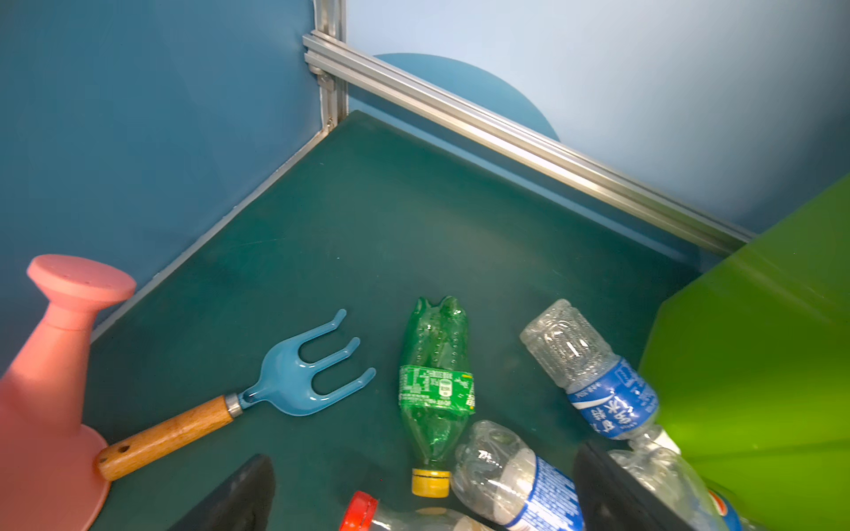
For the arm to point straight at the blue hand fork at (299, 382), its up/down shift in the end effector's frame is 9.8 cm down.
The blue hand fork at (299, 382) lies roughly 20.1 cm from the fingertips.
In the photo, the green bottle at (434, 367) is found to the right of the gripper.
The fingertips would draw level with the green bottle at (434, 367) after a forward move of 14.4 cm.
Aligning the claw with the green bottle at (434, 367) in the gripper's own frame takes 1.5 cm right and 8.7 cm down.
